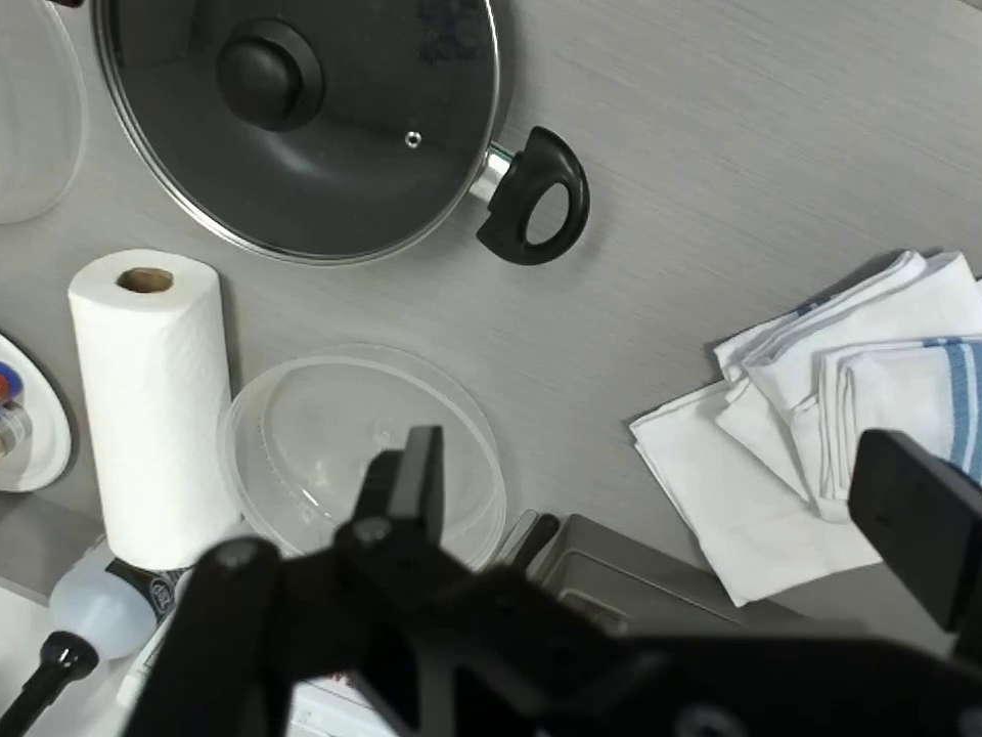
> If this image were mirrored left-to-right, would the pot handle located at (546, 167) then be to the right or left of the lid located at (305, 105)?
left
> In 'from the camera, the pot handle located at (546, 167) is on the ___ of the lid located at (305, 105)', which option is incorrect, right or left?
left
